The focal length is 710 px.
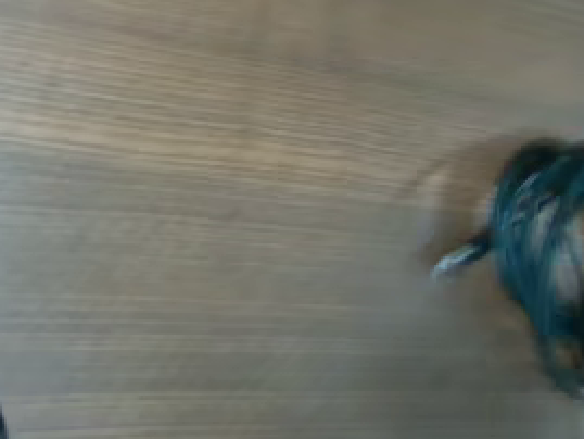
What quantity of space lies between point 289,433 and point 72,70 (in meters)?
0.163

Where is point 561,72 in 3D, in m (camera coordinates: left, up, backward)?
(-0.132, 0.072, -0.332)

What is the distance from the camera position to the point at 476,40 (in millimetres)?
319

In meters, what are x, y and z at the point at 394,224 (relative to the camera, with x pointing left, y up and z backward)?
(-0.045, -0.002, -0.303)

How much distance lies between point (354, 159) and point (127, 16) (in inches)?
4.25

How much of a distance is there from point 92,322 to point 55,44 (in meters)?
0.103

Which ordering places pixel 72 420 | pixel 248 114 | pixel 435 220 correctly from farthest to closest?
pixel 435 220 > pixel 248 114 > pixel 72 420

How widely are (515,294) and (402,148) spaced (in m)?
0.083

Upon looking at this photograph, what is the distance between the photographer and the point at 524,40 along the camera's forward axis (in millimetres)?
327

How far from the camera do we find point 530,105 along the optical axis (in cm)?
32.6

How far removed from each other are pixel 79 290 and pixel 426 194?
0.147 metres

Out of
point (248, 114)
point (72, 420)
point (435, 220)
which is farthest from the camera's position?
point (435, 220)

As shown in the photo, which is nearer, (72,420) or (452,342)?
(72,420)

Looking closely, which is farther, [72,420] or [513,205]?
[513,205]

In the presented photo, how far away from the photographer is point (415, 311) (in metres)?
0.304

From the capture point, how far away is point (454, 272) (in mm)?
310

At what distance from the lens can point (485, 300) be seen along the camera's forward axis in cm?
31.4

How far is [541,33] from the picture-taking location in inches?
12.99

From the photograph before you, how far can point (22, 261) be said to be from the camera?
26.0 centimetres

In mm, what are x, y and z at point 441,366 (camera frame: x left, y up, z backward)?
(-66, -63, -307)

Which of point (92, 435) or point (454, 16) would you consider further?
point (454, 16)

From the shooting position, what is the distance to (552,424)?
32.2 centimetres
